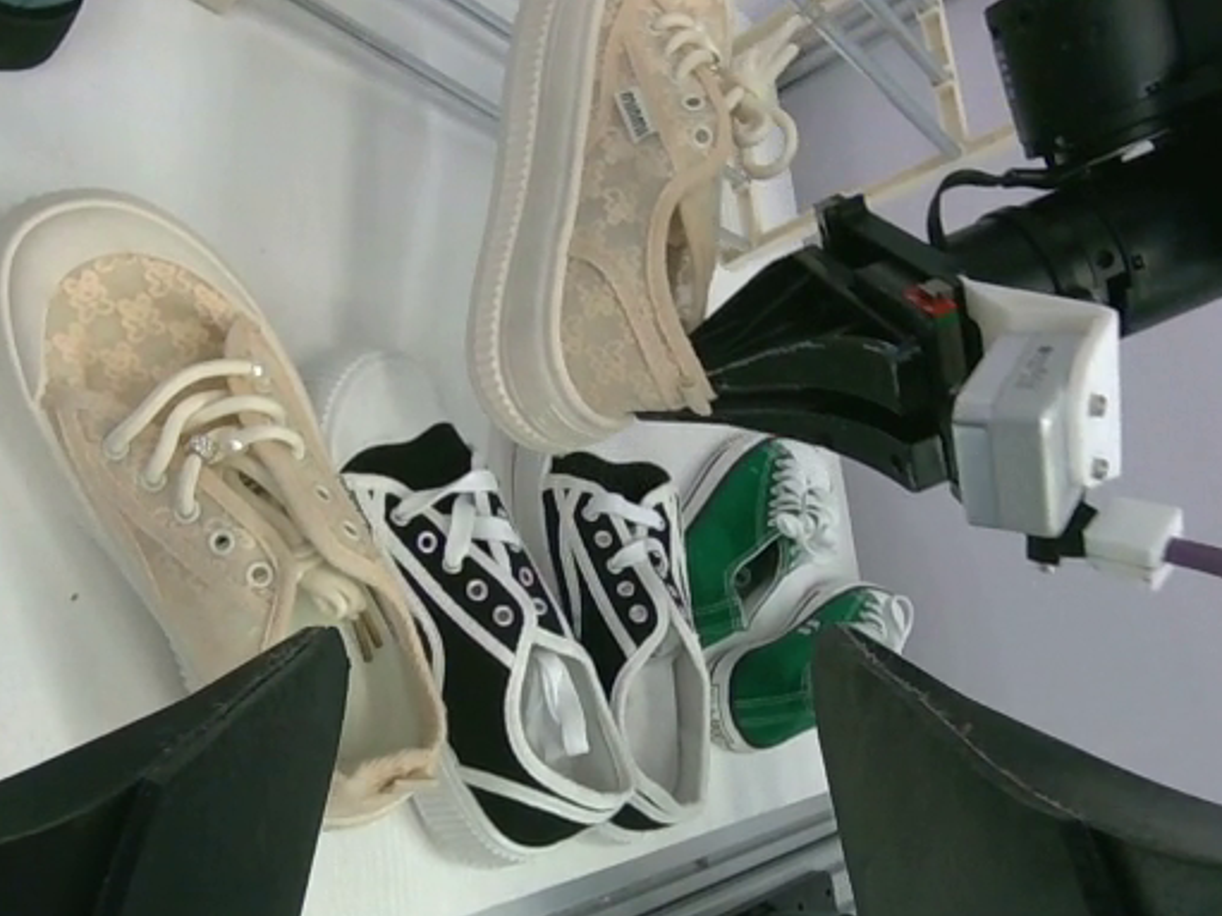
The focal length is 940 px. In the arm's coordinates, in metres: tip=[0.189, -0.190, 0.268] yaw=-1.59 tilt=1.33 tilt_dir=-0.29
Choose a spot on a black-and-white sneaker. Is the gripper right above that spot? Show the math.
Black-and-white sneaker: pixel (596, 517)
Where the gripper would land: (17, 756)
Gap right in the image ≈ 0.226 m
Gap up in the image ≈ 0.132 m
Image right, in the arm's axes = (cos(yaw), sin(yaw)) = (cos(-1.59), sin(-1.59)) = (-0.019, -1.000)
Image up, in the arm's axes = (-sin(yaw), cos(yaw)) = (1.000, -0.019)
Move = gap right × image right + gap up × image up = 0.226 × (-0.019, -1.000) + 0.132 × (1.000, -0.019) = (0.128, -0.229) m
New position = tip + move = (0.189, -0.190) + (0.128, -0.229) = (0.317, -0.419) m
Length of the move = √(0.128² + (-0.229)²) = 0.262 m
Lined up (within 0.02 m)? 0.262 ≥ 0.02, so no
